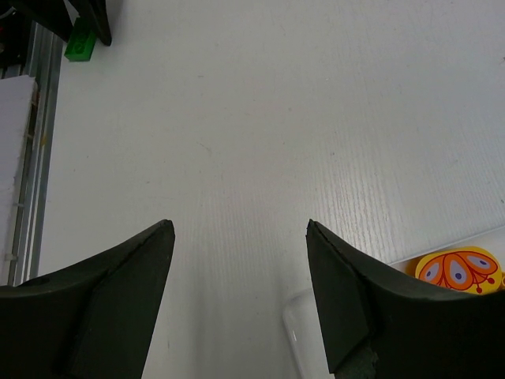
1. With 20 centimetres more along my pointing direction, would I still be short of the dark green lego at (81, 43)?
yes
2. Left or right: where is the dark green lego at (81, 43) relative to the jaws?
left
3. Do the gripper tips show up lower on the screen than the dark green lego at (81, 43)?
yes
